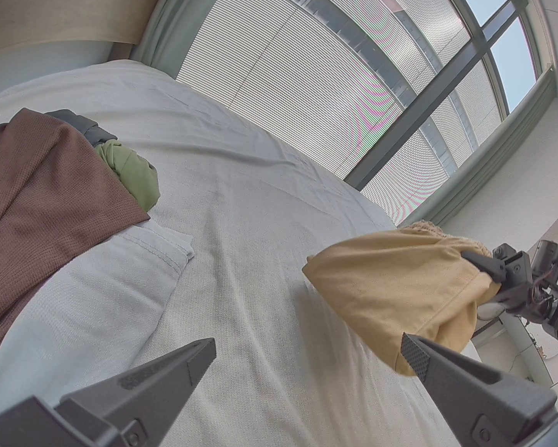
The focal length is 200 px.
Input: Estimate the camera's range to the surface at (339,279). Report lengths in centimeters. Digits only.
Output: 23.4
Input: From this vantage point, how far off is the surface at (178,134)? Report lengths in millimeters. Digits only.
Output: 442
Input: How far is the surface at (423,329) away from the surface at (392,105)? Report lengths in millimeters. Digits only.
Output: 1513
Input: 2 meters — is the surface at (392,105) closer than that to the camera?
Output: Yes.
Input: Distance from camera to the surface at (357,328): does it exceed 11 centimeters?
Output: Yes.
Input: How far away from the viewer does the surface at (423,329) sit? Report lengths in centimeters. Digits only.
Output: 13.0
